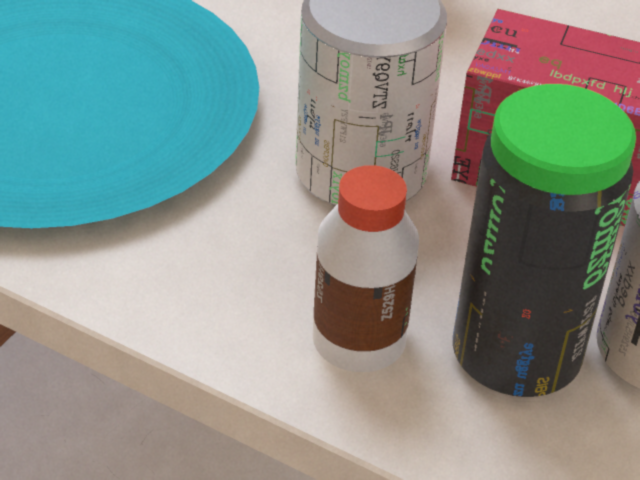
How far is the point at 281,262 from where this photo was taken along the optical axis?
2.269 feet

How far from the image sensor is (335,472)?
0.62m

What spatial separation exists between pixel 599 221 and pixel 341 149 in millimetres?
178

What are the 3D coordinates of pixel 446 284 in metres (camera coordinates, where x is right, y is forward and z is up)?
(0.065, 0.685, -0.023)

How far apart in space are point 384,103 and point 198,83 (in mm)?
158

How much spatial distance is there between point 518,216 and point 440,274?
141 mm

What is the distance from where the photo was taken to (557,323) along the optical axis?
1.940 feet

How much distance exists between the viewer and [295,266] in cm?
69.0

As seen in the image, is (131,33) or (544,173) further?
(131,33)

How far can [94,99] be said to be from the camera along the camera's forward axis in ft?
2.55

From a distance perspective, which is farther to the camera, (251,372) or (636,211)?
(251,372)

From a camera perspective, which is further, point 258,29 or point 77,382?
point 77,382

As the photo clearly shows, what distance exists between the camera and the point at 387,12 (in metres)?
0.67

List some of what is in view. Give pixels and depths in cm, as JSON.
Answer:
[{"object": "can", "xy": [367, 89], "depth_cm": 66.1}]

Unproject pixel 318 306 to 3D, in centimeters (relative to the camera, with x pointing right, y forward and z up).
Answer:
(-0.1, 62.8, -3.1)

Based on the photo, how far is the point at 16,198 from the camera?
70.2cm

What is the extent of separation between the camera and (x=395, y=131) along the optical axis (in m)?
0.68

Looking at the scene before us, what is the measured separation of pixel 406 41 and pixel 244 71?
16.1 cm
